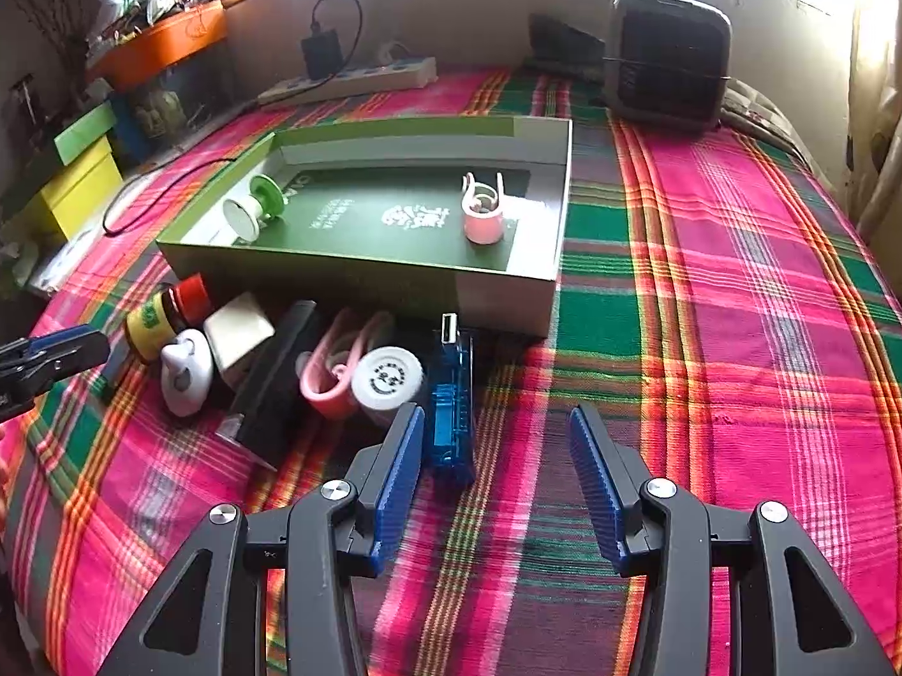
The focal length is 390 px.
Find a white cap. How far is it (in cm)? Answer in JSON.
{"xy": [389, 375], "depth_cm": 13.5}
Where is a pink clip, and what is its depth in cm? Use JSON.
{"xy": [333, 371], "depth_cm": 14.1}
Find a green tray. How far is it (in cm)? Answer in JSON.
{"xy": [368, 269], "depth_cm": 15.3}
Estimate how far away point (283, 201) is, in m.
0.224
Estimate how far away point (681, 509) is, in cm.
6.8
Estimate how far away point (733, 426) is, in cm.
13.0
